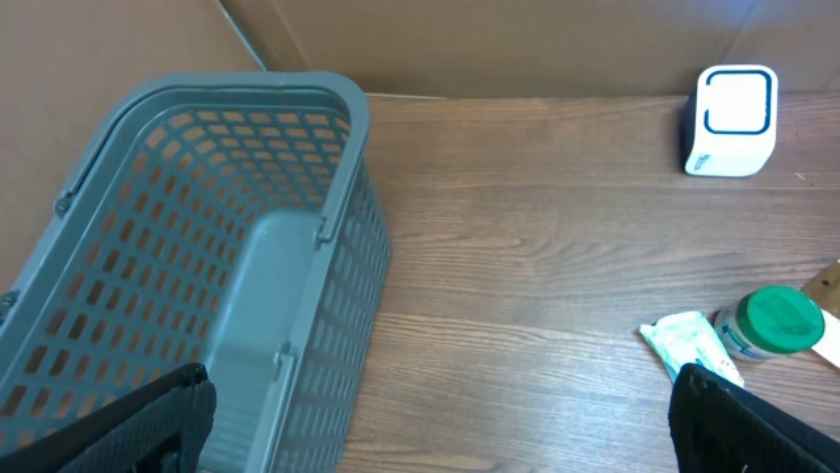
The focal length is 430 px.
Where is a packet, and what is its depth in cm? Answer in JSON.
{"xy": [680, 337], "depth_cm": 48.6}
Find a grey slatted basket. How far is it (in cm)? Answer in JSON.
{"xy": [208, 260], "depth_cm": 59.0}
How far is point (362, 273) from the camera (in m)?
0.477
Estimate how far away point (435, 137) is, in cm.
70.6
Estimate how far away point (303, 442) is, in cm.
38.1
